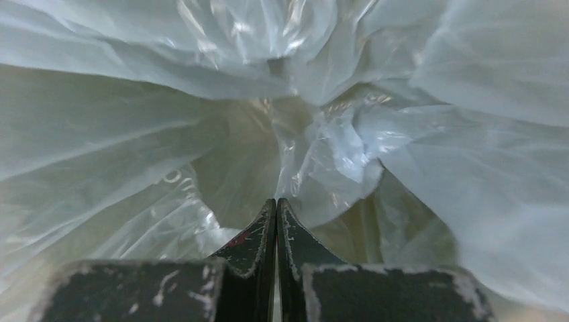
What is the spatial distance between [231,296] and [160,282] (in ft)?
0.037

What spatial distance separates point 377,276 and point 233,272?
0.061ft

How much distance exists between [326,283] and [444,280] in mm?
13

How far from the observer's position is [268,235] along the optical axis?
0.319 feet

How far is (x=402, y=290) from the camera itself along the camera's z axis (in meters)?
0.032

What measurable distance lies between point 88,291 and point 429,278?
0.124ft

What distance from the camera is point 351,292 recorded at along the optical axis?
31mm

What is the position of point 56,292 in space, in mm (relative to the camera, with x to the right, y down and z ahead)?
(-25, 14, 31)

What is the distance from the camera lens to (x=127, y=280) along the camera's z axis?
32mm

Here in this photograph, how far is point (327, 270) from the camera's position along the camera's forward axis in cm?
3.3

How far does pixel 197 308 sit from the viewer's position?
1.18 inches

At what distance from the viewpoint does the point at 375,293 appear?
0.031 meters

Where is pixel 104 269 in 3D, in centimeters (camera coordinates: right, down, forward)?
(-2.1, 1.2, 3.3)

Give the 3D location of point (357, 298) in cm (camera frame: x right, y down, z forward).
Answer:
(0.8, 1.5, 3.1)

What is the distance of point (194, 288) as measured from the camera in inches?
1.24

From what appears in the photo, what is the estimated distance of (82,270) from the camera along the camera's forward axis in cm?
3.3
